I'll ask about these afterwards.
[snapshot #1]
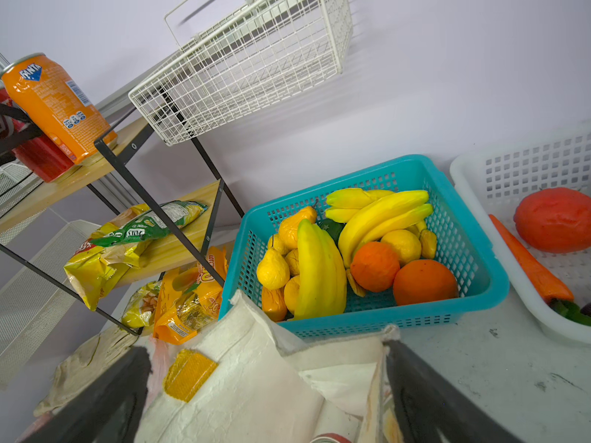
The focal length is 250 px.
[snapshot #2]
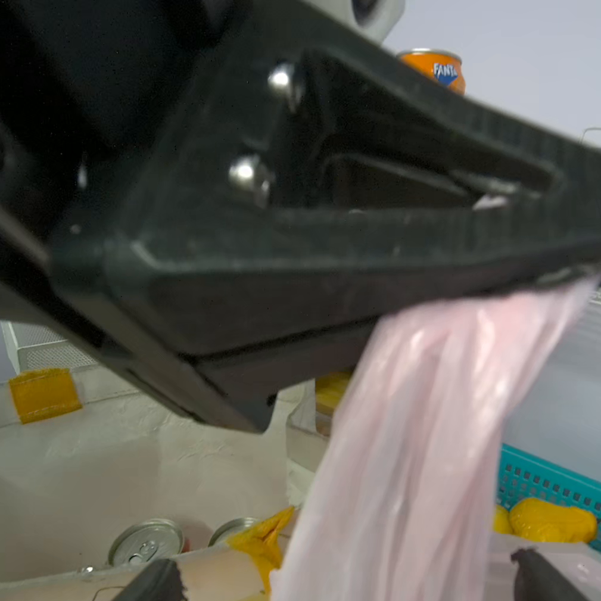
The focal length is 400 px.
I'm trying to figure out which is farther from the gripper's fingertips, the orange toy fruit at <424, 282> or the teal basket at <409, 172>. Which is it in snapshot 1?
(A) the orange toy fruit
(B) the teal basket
B
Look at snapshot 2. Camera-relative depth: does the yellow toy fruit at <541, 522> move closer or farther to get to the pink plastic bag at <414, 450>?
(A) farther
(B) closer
B
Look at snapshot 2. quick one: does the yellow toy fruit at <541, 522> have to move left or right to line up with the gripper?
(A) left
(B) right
A
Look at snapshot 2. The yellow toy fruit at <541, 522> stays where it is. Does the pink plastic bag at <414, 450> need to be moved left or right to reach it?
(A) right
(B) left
A
